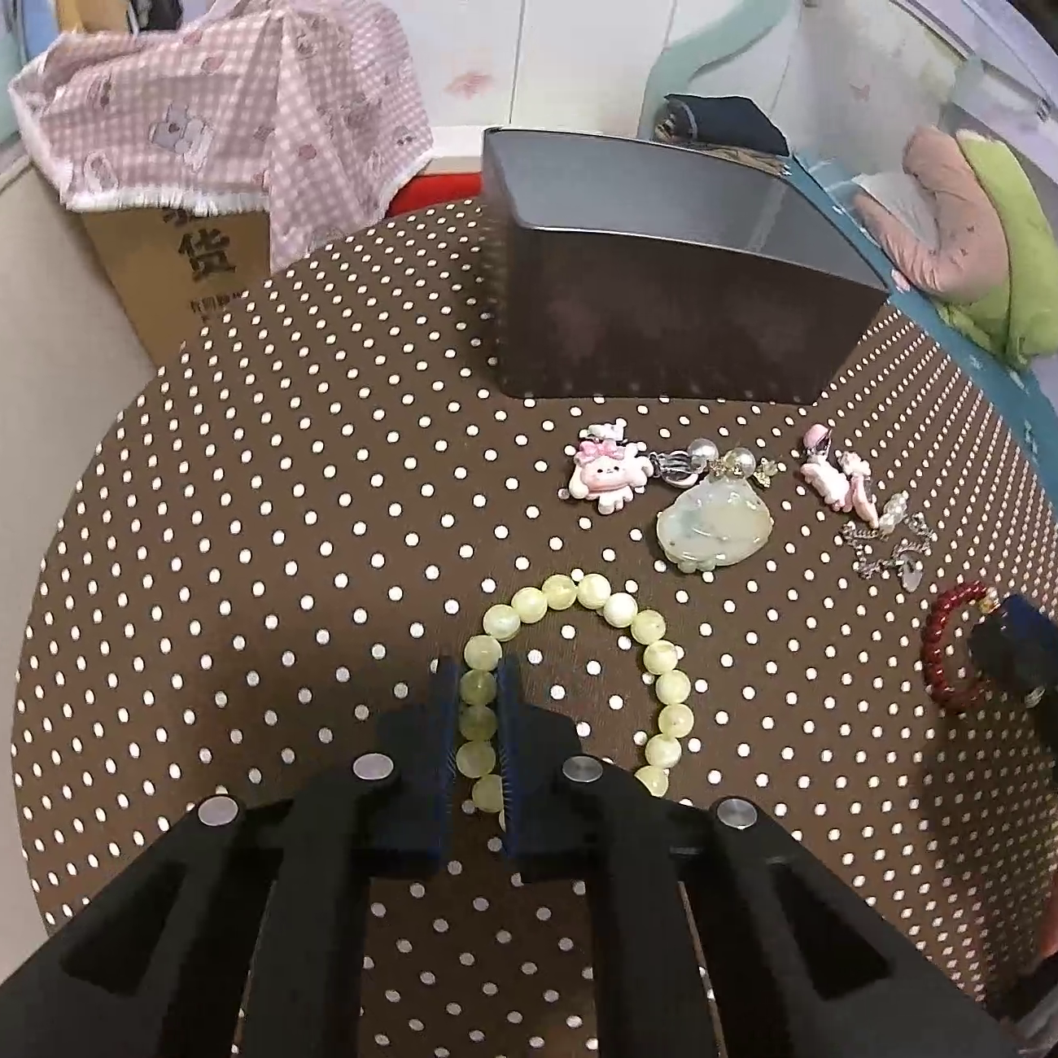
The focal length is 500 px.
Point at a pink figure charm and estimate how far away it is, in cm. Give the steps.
Pixel: (612, 472)
Edges: (597, 503), (620, 445)
Size in pixels = sqrt((620 - 597)^2 + (503 - 445)^2) = 62 px
Real size ≈ 1.9 cm
Depth = focal length * real size / size in pixels = 500 * 1.9 / 62 = 15.3 cm
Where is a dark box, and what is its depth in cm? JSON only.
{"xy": [644, 269], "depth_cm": 12.8}
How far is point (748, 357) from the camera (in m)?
0.160
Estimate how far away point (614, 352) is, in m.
0.157
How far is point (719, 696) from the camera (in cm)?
13.1
